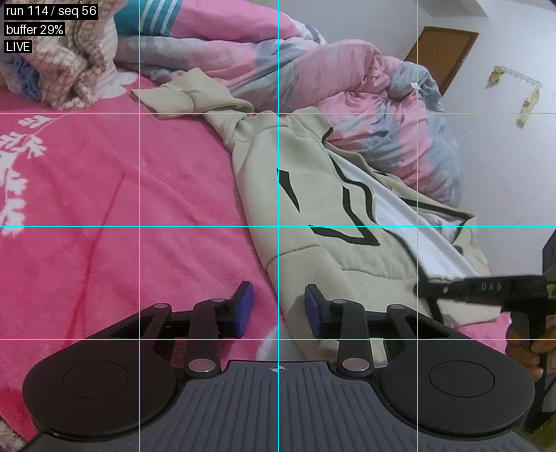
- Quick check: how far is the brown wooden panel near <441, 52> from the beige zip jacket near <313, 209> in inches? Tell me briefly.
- About 103 inches, straight-line.
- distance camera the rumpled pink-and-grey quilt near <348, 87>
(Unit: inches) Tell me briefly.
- Close to 24 inches.
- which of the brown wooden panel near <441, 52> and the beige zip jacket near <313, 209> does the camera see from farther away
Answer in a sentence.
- The brown wooden panel is deeper.
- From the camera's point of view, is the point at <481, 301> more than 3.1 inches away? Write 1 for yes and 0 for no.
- 1
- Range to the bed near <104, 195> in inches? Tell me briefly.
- About 6 inches.
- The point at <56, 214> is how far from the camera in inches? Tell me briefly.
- Around 5 inches.
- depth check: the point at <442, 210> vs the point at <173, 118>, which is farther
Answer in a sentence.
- The point at <442, 210>, it's more distant.
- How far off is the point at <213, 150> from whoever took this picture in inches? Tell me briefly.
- 12 inches or so.
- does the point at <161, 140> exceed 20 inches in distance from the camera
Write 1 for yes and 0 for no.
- 0
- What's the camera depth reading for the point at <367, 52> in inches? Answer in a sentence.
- The camera is 23 inches from the point at <367, 52>.
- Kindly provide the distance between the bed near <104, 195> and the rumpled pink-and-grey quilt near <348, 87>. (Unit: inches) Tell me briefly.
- Close to 26 inches.
